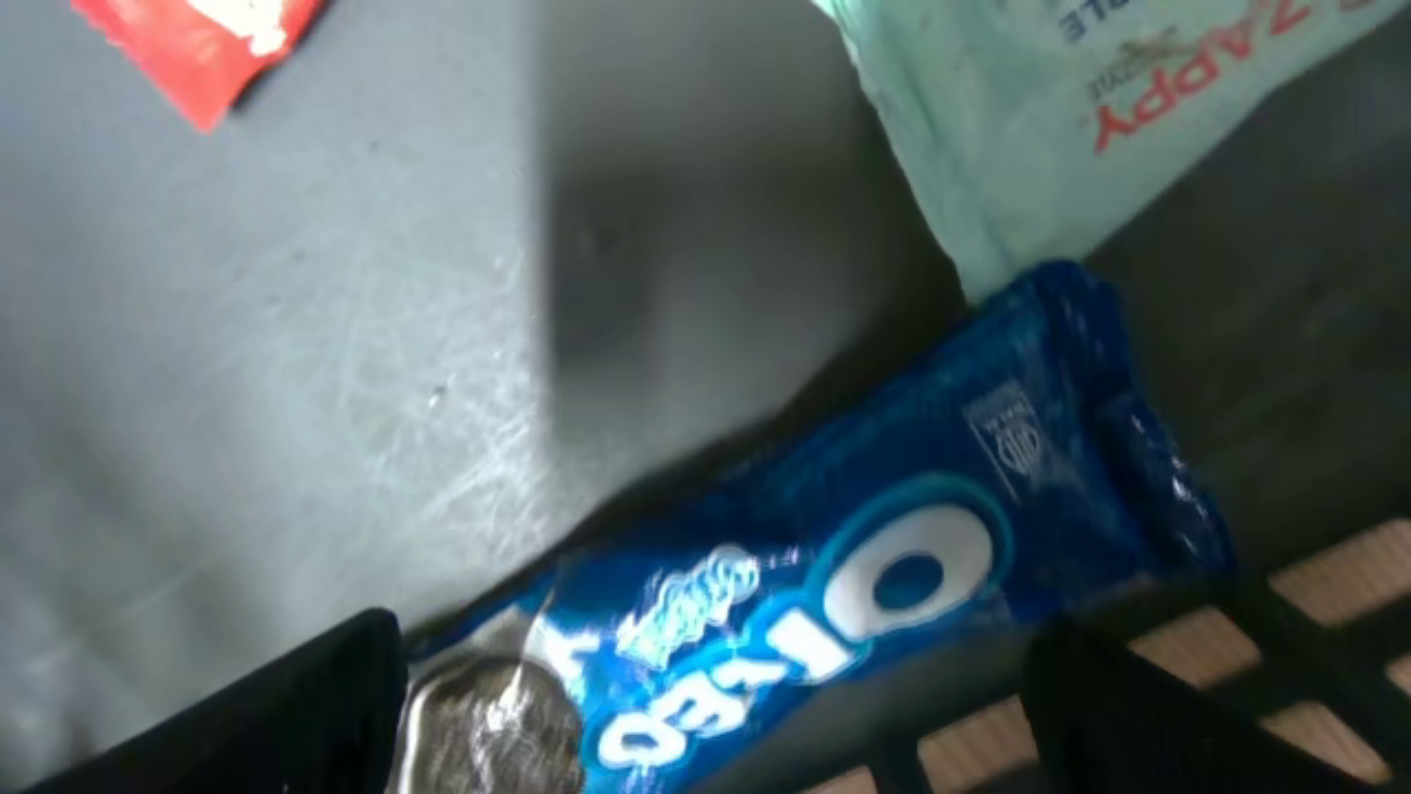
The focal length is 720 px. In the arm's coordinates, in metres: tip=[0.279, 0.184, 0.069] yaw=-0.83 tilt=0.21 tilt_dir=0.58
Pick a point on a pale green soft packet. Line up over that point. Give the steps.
Pale green soft packet: pixel (977, 69)
Spot straight below the gripper: (700, 587)
Gap right in the picture ~ 0.042 m
Gap up in the picture ~ 0.078 m
Picture right, in the arm's axes = (cos(yaw), sin(yaw)) = (cos(-0.83), sin(-0.83)) = (0.675, -0.738)
Picture up, in the arm's axes = (-sin(yaw), cos(yaw)) = (0.738, 0.675)
Move = gap right * picture right + gap up * picture up = 0.042 * (0.675, -0.738) + 0.078 * (0.738, 0.675) = (0.086, 0.022) m
Target = tip + move = (0.279, 0.184) + (0.086, 0.022) = (0.365, 0.206) m
Distance to move = sqrt(0.086**2 + 0.022**2) = 0.089 m
Already lined up (within 0.02 m)? 0.089 >= 0.02, so no
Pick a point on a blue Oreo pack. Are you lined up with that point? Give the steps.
Blue Oreo pack: pixel (986, 499)
Spot straight below the gripper: (700, 587)
Gap right in the picture ~ 0.044 m
Gap up in the picture ~ 0.015 m
Picture right, in the arm's axes = (cos(yaw), sin(yaw)) = (cos(-0.83), sin(-0.83)) = (0.675, -0.738)
Picture up, in the arm's axes = (-sin(yaw), cos(yaw)) = (0.738, 0.675)
Move = gap right * picture right + gap up * picture up = 0.044 * (0.675, -0.738) + 0.015 * (0.738, 0.675) = (0.041, -0.022) m
Target = tip + move = (0.279, 0.184) + (0.041, -0.022) = (0.320, 0.162) m
Distance to move = sqrt(0.041**2 + (-0.022)**2) = 0.047 m
Lined up (within 0.02 m)? 0.047 >= 0.02, so no
